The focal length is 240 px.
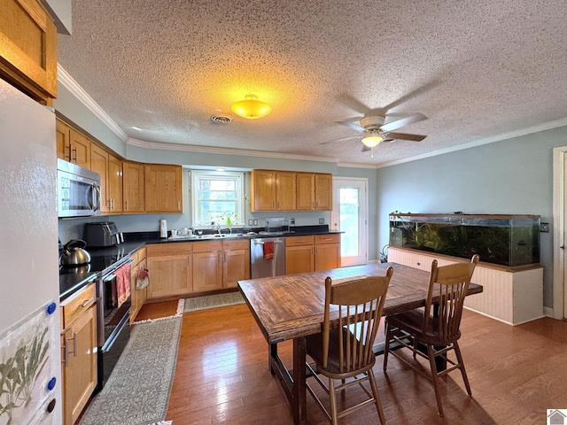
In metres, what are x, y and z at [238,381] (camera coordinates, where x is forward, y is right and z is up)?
(1.90, -0.36, -1.36)

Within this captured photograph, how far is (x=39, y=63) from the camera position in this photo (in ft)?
3.09

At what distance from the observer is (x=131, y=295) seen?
104 inches

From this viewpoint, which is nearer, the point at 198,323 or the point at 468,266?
the point at 468,266

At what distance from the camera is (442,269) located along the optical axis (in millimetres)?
1541

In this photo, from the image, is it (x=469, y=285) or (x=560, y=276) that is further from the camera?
(x=560, y=276)

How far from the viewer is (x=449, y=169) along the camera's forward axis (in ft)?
13.1

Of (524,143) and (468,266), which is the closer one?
(468,266)

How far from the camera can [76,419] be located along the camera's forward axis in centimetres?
149

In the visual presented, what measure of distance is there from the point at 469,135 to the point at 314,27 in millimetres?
3162

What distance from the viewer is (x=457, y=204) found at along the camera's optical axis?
389 cm

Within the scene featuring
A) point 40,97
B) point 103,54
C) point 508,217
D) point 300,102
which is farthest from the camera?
point 508,217

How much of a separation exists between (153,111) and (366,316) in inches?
108

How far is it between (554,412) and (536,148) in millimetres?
2903

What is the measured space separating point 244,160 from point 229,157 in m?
0.28

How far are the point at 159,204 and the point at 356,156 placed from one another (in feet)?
11.9

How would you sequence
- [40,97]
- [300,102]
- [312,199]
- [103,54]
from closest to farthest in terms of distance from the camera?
[40,97]
[103,54]
[300,102]
[312,199]

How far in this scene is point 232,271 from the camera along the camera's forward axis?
3838mm

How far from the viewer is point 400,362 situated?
83.0 inches

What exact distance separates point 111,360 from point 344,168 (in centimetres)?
491

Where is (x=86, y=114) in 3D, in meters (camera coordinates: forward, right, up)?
(2.18, -1.83, 0.91)

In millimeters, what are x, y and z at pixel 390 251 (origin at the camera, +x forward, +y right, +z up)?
(4367, 1981, -715)

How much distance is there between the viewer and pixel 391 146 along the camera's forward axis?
386 cm
